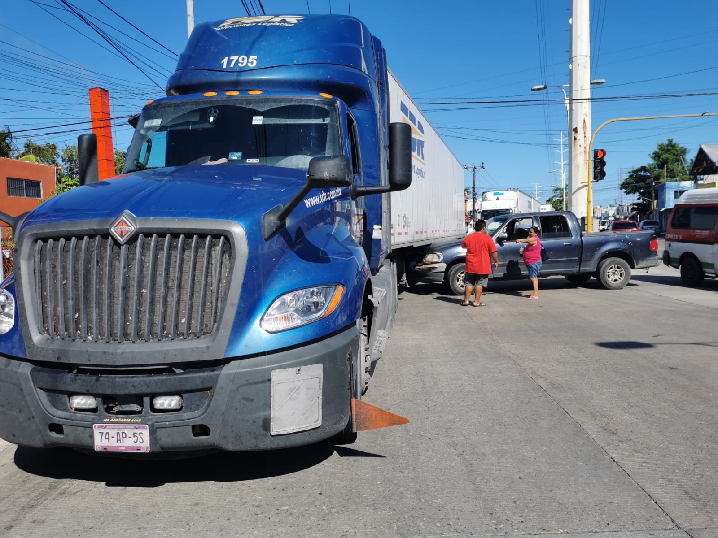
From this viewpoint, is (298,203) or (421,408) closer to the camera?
(298,203)

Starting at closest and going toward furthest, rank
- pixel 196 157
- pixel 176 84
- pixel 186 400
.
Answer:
pixel 186 400 < pixel 196 157 < pixel 176 84

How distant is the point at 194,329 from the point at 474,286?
961cm

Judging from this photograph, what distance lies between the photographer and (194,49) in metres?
6.77

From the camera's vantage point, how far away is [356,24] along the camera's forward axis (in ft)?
23.0

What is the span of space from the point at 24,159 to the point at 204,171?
35712 mm

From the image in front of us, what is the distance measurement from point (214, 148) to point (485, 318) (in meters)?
6.71

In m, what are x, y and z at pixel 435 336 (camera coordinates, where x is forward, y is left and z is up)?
(9.05, -1.13, -1.00)

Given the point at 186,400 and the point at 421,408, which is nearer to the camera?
the point at 186,400

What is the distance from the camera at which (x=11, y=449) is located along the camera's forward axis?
462 centimetres

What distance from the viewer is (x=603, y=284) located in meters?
14.8

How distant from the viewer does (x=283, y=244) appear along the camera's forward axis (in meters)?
3.71

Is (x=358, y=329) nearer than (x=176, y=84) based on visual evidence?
Yes

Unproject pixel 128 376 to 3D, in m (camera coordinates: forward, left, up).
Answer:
(3.32, 1.26, -0.59)

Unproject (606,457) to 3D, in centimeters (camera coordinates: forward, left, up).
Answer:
(418, -169, -129)

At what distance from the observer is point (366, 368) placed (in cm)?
473

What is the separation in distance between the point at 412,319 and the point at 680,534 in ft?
25.0

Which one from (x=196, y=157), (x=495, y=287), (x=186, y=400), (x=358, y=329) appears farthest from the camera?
(x=495, y=287)

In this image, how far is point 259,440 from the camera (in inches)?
132

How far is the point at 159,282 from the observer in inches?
134

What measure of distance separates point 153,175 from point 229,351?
174 centimetres

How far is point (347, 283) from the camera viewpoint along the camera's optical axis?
3.81m

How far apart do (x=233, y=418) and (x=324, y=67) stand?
14.1ft
